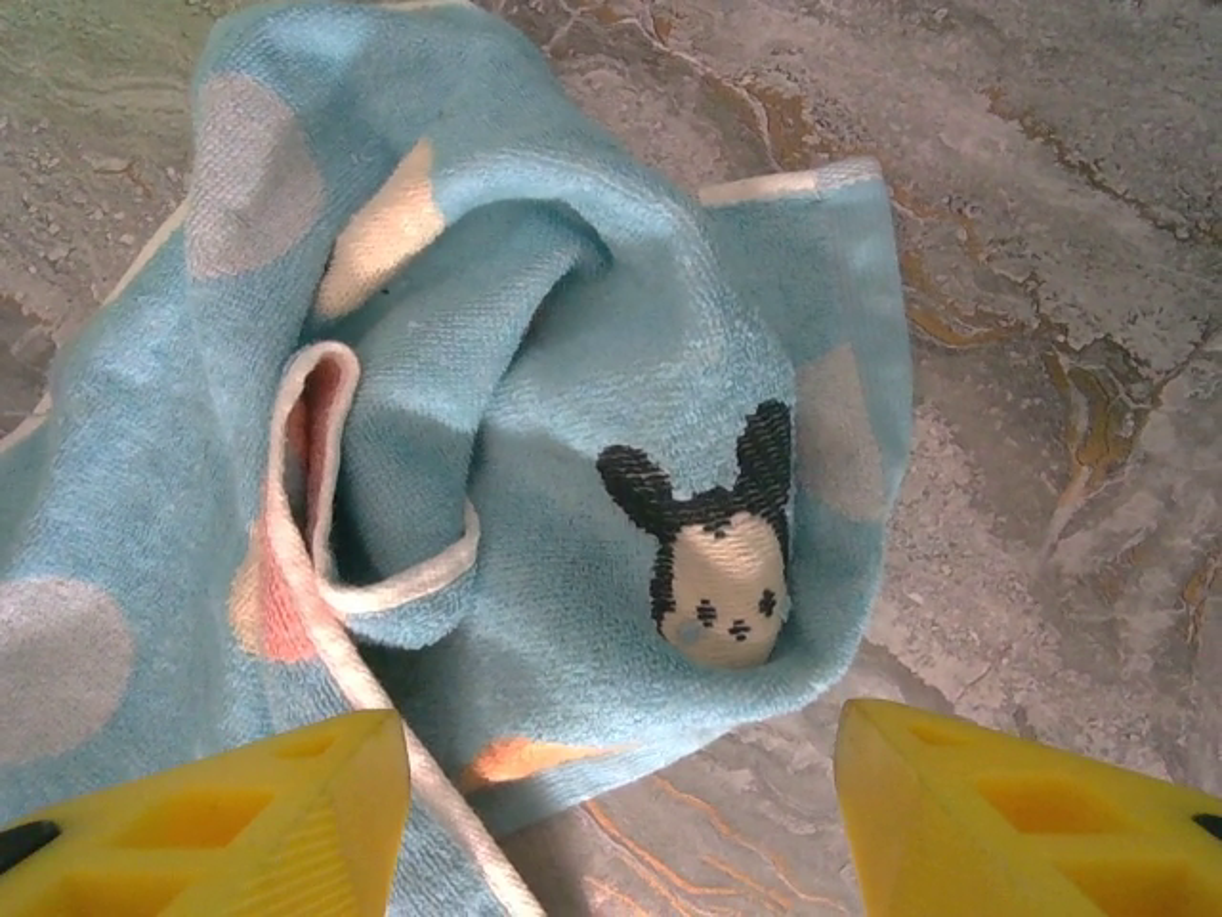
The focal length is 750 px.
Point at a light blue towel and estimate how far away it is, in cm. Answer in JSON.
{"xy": [461, 425], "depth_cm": 16.0}
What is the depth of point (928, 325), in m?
0.17
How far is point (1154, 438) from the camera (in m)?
0.17
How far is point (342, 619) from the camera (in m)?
0.15
